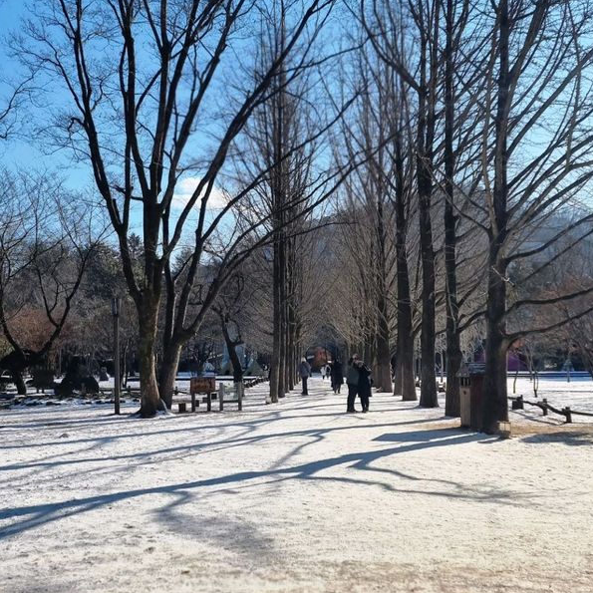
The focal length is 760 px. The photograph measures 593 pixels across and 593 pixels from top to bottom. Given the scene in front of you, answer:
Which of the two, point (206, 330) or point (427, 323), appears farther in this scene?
point (206, 330)

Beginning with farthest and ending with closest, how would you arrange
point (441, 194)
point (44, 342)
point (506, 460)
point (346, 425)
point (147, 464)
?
1. point (44, 342)
2. point (441, 194)
3. point (346, 425)
4. point (147, 464)
5. point (506, 460)

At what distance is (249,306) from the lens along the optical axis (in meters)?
43.0

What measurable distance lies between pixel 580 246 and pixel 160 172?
1337cm

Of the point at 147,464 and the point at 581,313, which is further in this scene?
the point at 147,464

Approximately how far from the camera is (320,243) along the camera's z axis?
1559 inches

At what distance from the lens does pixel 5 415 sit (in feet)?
63.8

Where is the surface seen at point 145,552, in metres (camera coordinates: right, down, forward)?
(-1.02, 1.72, 5.12)

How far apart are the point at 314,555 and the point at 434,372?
14.8 m

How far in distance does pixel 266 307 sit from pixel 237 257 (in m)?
21.2

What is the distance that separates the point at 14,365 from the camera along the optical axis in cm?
3020

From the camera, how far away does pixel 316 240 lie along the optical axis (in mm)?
38378

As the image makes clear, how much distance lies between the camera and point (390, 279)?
28.9 m

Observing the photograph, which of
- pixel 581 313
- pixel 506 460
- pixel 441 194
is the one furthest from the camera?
pixel 441 194

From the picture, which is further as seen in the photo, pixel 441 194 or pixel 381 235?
pixel 381 235

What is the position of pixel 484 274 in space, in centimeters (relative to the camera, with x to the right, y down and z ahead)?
(342, -40, 1381)

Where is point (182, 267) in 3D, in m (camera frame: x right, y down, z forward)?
(-2.80, -0.71, 18.80)

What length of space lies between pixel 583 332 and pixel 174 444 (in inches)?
318

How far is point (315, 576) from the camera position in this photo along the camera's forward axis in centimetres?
453

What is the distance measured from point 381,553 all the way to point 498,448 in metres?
4.05

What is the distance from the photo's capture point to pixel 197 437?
12215 millimetres

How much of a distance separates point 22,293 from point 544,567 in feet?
105

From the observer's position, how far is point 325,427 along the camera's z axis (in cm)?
1347
